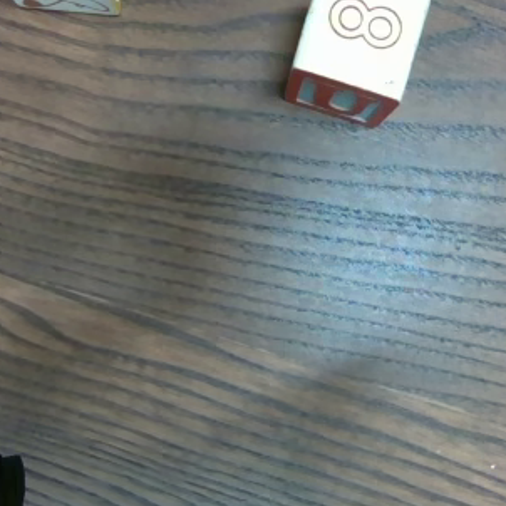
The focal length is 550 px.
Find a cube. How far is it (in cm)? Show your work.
Position in the image: (364, 24)
Endpoints: (303, 28), (412, 61)
Span in the image = √((412 − 303)² + (61 − 28)²) = 114 px
Physical span ≈ 3.0 cm
Depth = focal length × physical span ÷ span in the image = 550 × 3.0 ÷ 114 = 14.5 cm
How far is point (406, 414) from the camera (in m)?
0.176
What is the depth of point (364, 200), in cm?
17.3
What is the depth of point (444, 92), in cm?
17.4
